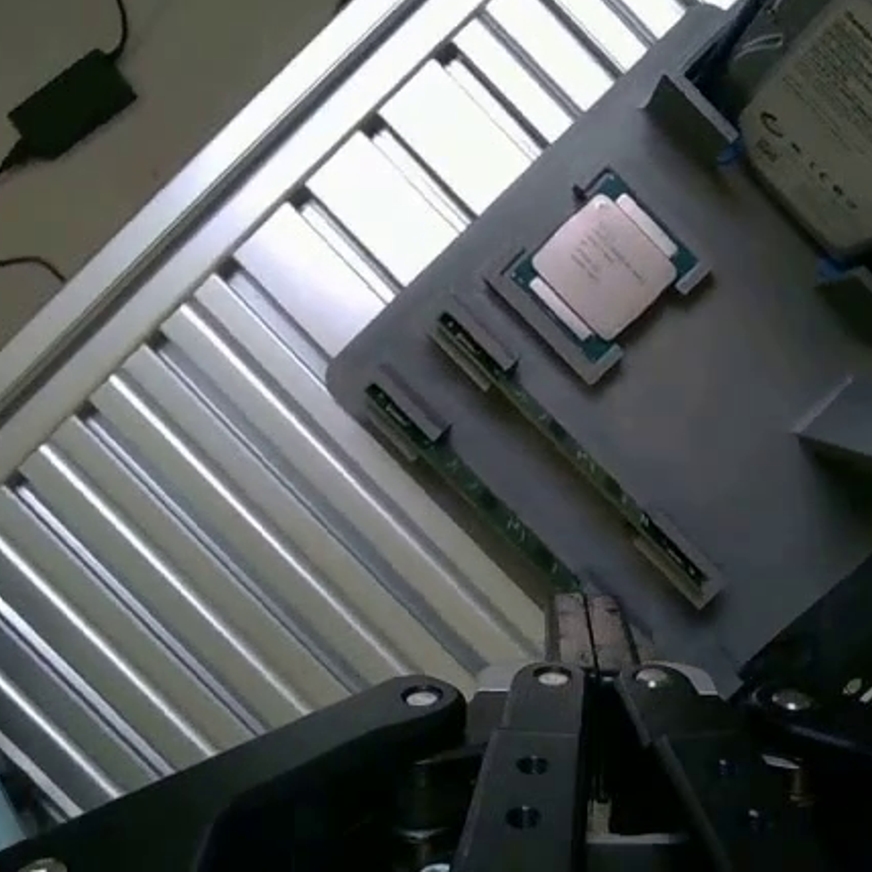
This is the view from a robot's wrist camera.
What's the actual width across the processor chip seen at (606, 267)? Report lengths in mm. 43 millimetres
